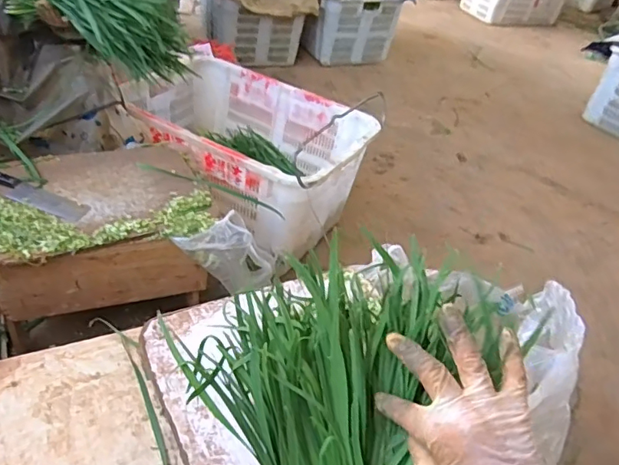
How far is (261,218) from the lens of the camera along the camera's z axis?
1.349 meters

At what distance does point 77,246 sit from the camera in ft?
3.137

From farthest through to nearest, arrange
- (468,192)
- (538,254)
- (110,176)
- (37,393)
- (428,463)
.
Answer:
(468,192) → (538,254) → (110,176) → (37,393) → (428,463)

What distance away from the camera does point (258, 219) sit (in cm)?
135.7

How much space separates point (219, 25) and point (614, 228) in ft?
6.494

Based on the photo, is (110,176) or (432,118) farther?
(432,118)

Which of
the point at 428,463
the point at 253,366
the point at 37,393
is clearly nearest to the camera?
the point at 428,463

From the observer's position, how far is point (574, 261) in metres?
1.805

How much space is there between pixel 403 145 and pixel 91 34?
4.670ft

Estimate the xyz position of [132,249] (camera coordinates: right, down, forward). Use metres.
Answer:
(-0.365, 0.036, 1.015)

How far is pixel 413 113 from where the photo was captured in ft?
7.979

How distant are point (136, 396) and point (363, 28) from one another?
2494mm

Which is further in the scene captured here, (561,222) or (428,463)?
(561,222)

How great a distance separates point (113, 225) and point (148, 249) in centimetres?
8.9

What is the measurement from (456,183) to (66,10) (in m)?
1.480

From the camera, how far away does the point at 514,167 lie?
7.285 feet

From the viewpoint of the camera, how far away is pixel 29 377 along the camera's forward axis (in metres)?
0.724

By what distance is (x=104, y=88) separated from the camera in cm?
122.2

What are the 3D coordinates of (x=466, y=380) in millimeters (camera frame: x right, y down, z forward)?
(126, 121, 426)

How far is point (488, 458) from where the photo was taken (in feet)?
1.269

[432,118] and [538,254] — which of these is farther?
[432,118]

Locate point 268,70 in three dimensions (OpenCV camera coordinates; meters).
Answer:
(-0.217, -0.813, 2.653)

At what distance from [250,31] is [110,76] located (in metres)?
1.422
